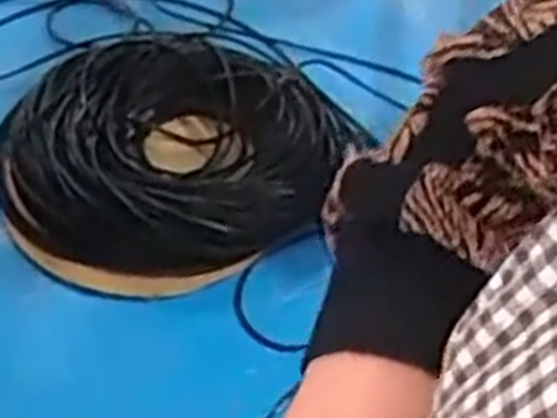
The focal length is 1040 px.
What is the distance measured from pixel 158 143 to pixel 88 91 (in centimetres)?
14.7

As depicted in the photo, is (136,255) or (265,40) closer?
(136,255)

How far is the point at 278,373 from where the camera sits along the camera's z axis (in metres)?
1.48

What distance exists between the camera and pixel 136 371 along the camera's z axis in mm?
1494

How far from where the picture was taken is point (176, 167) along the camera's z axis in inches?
69.93

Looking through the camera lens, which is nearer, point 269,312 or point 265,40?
point 269,312

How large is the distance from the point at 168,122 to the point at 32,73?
28.5 centimetres

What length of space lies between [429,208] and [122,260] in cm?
125.8

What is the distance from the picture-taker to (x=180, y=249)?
1.60 meters

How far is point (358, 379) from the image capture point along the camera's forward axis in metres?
0.34

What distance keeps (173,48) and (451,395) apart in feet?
5.12

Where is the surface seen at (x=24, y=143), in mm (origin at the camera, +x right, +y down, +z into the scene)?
(-402, -103, 1642)

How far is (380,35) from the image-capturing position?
78.50 inches

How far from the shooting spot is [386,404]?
331 mm

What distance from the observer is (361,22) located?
79.38 inches

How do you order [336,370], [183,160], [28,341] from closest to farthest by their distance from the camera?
1. [336,370]
2. [28,341]
3. [183,160]

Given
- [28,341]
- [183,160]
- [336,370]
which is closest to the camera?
[336,370]

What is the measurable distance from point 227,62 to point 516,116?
147.8cm

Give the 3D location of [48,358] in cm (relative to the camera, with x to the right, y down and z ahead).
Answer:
(-32.8, 21.4, 149.7)

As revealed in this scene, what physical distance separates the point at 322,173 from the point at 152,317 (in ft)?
1.15

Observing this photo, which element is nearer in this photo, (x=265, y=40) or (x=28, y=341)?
(x=28, y=341)

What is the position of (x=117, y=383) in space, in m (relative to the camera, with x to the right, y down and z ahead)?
(-0.227, 0.247, 1.481)

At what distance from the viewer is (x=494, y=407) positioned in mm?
265
